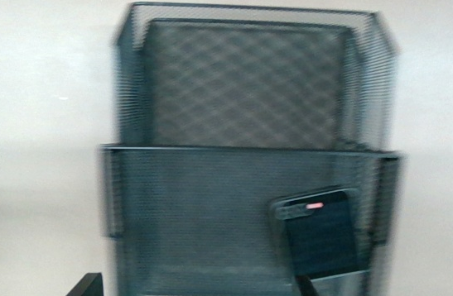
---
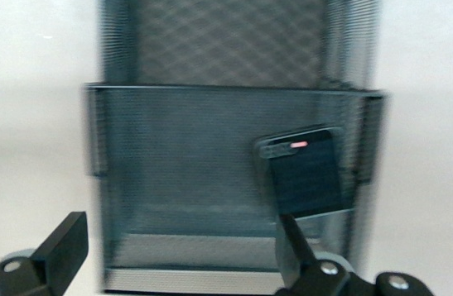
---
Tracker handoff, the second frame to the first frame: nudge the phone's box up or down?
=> down
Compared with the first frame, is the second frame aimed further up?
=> no
